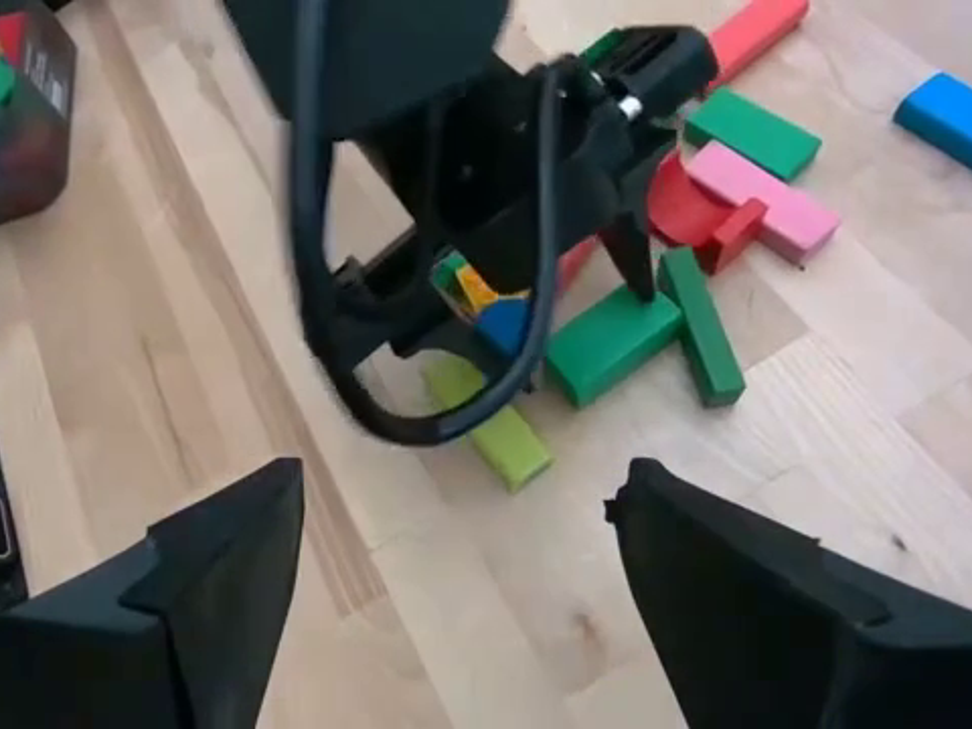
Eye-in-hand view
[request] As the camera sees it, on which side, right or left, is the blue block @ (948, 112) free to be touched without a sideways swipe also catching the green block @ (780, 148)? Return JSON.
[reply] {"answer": "right"}
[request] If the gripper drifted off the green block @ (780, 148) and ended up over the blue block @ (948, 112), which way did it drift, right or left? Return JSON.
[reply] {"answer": "right"}
